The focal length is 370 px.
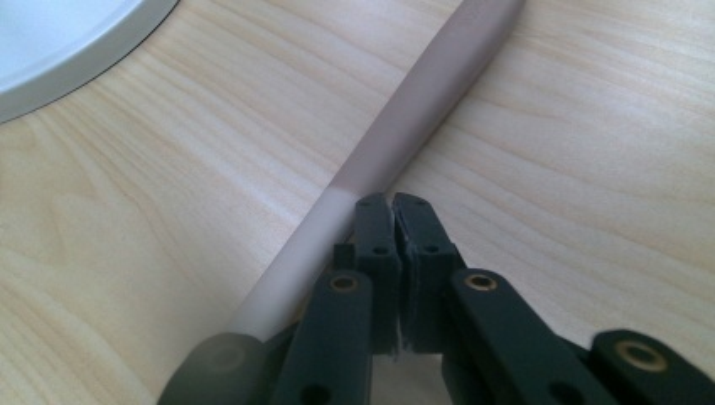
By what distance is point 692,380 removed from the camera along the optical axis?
0.164 feet

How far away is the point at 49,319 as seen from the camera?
4.42 inches

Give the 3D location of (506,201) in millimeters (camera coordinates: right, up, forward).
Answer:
(48, 0, 118)

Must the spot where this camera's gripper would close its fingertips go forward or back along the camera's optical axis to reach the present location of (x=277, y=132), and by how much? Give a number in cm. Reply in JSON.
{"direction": "forward", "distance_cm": 2.5}

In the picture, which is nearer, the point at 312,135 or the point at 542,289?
the point at 542,289

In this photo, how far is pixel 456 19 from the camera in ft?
0.44

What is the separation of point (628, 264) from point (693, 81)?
0.264 feet

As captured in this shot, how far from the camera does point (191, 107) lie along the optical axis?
146mm

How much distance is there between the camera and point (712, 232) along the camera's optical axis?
4.30 inches

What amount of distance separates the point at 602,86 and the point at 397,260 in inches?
4.61

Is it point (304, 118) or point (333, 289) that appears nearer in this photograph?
point (333, 289)

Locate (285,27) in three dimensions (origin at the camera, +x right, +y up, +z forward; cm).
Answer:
(-3.2, 7.7, 16.2)

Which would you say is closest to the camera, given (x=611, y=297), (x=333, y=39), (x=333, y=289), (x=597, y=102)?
(x=333, y=289)

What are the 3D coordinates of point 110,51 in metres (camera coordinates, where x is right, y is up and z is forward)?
(-0.105, 0.064, 0.156)

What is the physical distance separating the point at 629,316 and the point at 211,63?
0.571 ft

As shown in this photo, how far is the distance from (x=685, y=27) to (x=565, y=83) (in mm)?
58

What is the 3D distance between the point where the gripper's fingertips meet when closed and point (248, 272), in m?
0.04

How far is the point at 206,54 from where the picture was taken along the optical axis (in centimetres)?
15.9

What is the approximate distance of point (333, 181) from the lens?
100 mm

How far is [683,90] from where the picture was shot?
0.433 ft

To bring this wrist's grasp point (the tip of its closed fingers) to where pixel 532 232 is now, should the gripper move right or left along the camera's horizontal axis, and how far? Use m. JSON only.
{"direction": "right", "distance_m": 0.045}

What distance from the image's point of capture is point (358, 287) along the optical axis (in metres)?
0.07

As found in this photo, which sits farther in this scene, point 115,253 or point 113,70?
point 113,70

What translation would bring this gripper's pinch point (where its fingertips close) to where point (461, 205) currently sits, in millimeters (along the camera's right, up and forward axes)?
(25, 6, 7)

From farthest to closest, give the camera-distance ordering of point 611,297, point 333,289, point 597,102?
point 597,102
point 611,297
point 333,289

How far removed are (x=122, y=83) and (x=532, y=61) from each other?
16.9 centimetres

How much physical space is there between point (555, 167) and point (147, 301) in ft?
0.45
